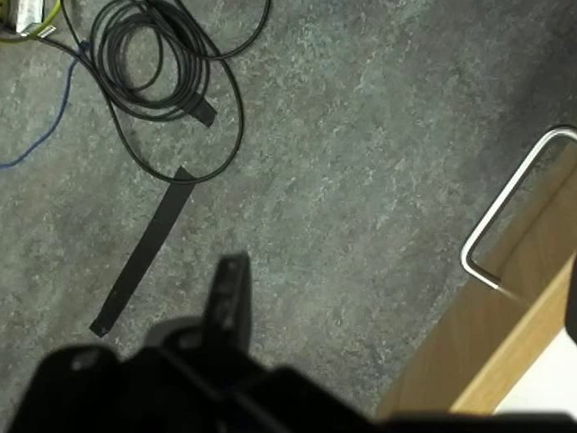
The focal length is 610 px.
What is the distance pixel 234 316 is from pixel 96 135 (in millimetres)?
1272

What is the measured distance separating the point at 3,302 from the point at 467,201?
115.9cm

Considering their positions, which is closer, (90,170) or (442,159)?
(442,159)

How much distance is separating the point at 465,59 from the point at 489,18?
0.07 metres

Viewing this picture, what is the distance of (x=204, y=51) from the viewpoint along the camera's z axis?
1.19 meters

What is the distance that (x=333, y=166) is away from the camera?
1.18 m

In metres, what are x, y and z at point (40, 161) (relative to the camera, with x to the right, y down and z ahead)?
(-0.565, -0.126, 1.383)

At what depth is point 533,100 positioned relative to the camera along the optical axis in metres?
1.04

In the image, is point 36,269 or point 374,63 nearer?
point 374,63

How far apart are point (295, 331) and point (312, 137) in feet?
1.39

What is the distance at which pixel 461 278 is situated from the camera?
116.2 centimetres

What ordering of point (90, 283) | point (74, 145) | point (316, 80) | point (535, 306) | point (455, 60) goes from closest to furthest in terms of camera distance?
point (535, 306), point (455, 60), point (316, 80), point (74, 145), point (90, 283)

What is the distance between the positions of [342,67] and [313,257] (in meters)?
0.39

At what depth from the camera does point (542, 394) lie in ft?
1.35

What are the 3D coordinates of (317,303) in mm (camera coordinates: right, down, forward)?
(61, 182, 1274)

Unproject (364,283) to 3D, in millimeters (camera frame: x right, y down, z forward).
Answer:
(154, 134, 1228)

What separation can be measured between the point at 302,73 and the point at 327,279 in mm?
420

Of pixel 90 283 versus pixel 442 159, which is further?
pixel 90 283

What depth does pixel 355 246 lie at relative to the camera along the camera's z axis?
3.973 ft

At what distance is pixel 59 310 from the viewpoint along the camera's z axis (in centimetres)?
149.5

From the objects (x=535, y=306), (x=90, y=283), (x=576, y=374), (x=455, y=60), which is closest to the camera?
(x=535, y=306)

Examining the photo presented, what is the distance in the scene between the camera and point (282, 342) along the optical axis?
1.33 meters

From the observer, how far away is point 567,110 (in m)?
1.03
